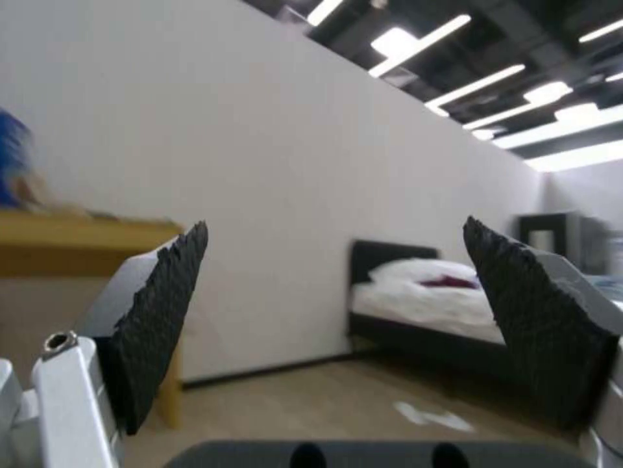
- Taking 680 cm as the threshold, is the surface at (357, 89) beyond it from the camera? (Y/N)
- N.
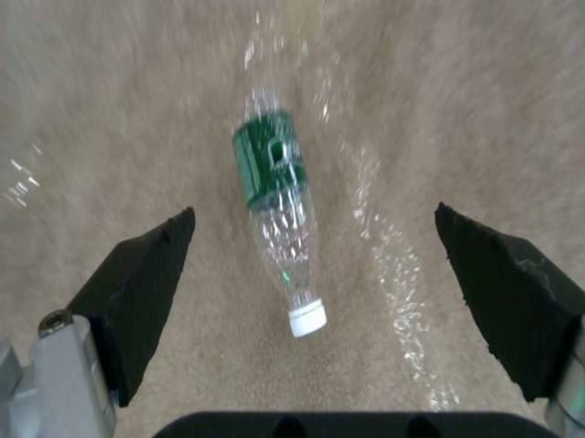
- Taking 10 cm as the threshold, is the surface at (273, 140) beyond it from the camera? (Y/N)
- Y.
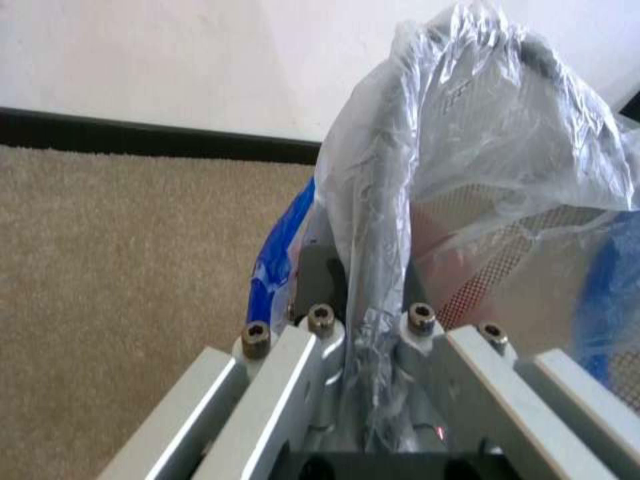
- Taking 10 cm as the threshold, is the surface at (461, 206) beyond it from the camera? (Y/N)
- Y.
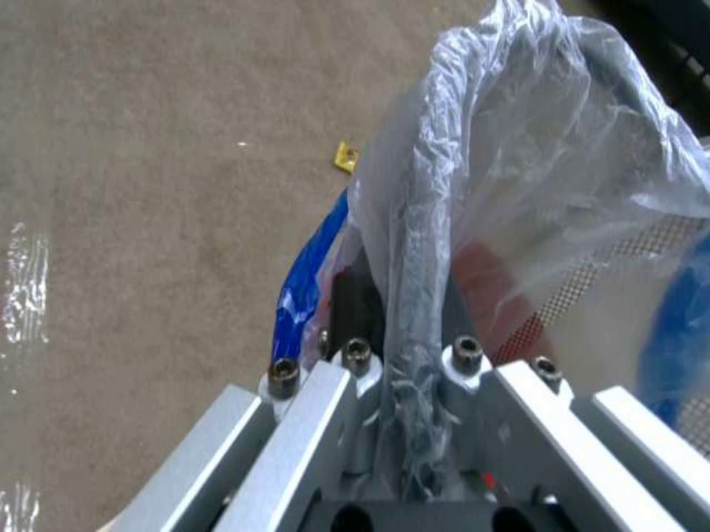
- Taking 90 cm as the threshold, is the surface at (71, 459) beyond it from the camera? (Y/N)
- N.
